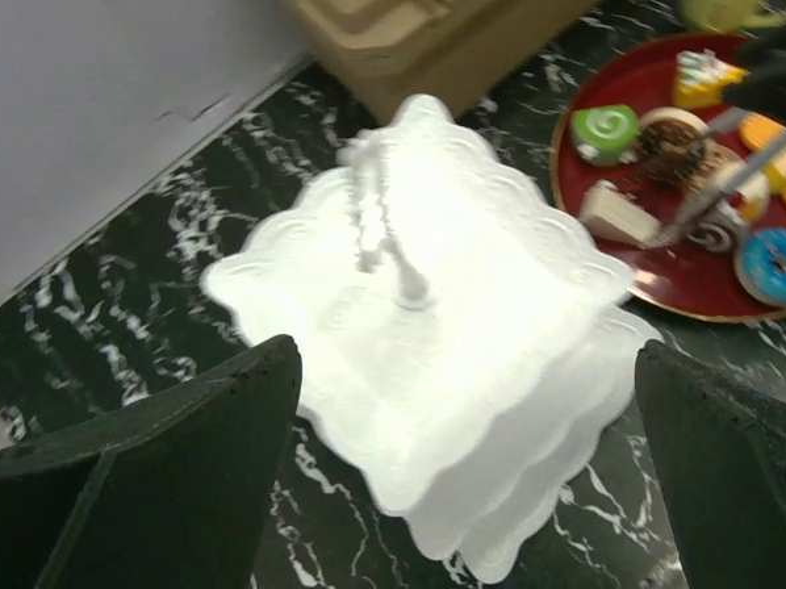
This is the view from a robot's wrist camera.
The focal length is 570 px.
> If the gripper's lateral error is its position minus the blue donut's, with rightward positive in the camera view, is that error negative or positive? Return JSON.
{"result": "negative"}
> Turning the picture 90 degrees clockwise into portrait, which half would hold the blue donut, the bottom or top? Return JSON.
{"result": "bottom"}
